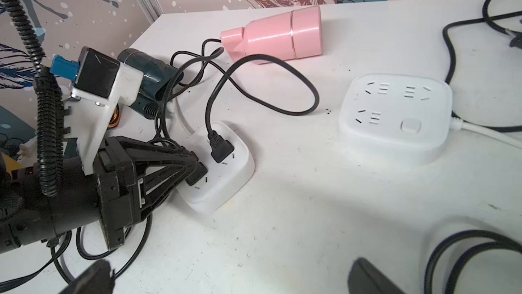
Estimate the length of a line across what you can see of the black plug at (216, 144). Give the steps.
Real span ≈ 3.4 cm
Endpoints: (208, 135), (226, 156)
Span in pixels = √((226 − 208)² + (156 − 135)²) = 28 px
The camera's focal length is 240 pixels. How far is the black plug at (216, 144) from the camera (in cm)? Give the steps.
Distance from the camera = focal length × real span / span in pixels = 240 × 3.4 / 28 = 29.1 cm
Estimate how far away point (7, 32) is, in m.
0.53
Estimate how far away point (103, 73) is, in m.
0.19
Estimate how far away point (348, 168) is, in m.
0.27
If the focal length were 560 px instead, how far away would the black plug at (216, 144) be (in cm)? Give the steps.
Distance from the camera = focal length × real span / span in pixels = 560 × 3.4 / 28 = 68.0 cm
